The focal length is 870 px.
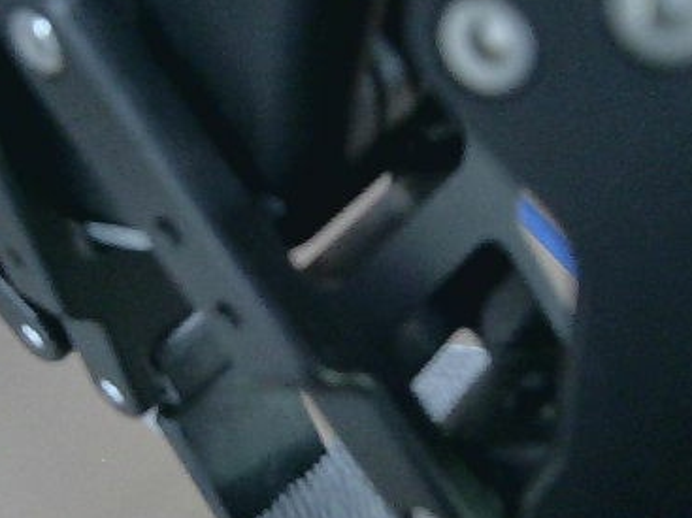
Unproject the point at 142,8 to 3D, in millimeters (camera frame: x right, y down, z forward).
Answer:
(-18, -22, 78)

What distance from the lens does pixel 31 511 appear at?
0.391 m

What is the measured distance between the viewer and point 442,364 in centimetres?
11.0

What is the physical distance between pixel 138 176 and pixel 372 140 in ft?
0.074

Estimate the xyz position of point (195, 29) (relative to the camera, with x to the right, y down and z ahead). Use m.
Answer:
(-0.013, -0.020, 0.076)

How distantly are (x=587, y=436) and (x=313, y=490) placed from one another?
69 mm

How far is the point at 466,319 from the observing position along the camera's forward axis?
10.7 centimetres

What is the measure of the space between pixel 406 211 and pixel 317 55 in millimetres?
28

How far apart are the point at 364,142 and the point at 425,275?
0.022 meters

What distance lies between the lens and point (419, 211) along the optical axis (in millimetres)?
98

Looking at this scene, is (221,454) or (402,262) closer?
(402,262)

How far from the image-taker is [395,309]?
0.097 m

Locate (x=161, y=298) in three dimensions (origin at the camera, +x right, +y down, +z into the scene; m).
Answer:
(-0.025, 0.005, 0.119)

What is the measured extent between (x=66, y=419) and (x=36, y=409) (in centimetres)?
1.8

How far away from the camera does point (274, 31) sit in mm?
72

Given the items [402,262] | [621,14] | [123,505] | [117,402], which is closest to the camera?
[621,14]

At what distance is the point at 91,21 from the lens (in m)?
0.076

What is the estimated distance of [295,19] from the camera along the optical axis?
7.1cm

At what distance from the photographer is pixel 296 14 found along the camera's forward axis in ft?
0.231

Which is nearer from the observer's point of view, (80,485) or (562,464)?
(562,464)

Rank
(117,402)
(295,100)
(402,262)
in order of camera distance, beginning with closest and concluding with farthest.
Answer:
1. (295,100)
2. (402,262)
3. (117,402)

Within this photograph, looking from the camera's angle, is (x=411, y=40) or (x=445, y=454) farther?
(x=445, y=454)

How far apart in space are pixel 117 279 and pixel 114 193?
0.030 meters
